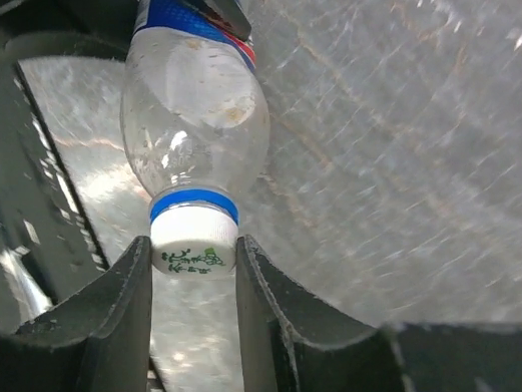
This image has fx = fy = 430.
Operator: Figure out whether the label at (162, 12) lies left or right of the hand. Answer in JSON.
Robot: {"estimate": "left"}
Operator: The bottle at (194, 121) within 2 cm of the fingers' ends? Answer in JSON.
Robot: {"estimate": false}
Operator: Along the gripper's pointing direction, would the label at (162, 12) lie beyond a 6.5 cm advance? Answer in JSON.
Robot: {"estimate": true}
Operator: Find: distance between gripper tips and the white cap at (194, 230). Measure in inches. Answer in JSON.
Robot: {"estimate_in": 0.6}
